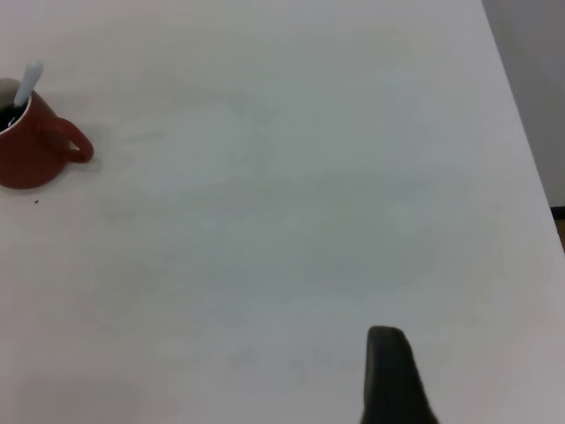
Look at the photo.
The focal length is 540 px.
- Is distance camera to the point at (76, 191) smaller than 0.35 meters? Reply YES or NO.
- NO
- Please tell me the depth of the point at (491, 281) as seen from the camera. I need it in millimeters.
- 499 millimeters
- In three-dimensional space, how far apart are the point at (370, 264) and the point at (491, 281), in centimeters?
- 11.0 centimeters
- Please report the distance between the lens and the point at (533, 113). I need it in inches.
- 34.5 inches
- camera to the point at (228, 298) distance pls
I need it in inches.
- 19.8 inches
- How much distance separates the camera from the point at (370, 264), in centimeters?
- 51.3 centimeters
